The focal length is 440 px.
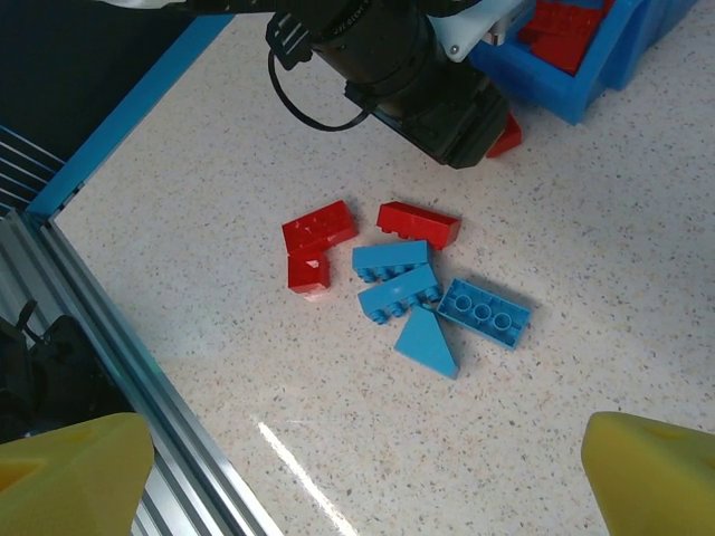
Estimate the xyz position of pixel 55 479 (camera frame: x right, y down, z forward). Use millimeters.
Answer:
(-46, 32, 66)

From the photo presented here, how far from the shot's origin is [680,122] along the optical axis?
13.76 inches

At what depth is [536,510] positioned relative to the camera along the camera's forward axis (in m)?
0.300

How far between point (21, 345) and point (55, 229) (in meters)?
0.253

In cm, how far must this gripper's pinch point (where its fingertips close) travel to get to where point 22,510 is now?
5.8

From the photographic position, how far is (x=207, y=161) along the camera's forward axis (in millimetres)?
503

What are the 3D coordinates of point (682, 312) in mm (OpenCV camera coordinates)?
(231, 28, 309)

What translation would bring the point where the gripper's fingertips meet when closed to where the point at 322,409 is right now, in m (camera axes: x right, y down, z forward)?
(-0.033, 0.081, 0.277)

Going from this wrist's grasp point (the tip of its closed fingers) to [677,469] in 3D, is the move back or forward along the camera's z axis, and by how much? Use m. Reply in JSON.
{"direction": "back", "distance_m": 0.026}

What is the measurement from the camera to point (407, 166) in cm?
41.7

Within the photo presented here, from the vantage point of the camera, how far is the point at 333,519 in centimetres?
34.0

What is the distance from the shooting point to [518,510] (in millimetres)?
303

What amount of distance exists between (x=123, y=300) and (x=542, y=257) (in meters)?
0.429

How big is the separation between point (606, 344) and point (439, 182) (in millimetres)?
191

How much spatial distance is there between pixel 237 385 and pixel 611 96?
0.420 metres

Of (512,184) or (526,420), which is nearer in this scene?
(526,420)

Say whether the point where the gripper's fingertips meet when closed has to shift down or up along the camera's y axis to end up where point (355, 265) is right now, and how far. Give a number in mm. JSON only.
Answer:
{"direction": "up", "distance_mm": 41}

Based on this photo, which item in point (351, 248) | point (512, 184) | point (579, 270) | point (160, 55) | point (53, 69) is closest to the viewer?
point (579, 270)

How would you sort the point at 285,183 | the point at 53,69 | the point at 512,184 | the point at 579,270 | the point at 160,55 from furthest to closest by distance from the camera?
the point at 160,55 > the point at 53,69 > the point at 285,183 > the point at 512,184 > the point at 579,270

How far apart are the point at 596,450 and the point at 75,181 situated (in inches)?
26.61

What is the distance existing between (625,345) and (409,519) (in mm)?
203

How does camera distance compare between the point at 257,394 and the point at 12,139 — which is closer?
the point at 257,394

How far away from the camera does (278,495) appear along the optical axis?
36.0 centimetres

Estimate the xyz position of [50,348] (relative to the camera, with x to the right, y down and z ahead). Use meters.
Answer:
(-0.337, 0.083, 0.472)

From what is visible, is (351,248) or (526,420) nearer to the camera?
(526,420)

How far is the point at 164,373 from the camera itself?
17.00 inches

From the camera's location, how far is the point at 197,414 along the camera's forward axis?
0.406 meters
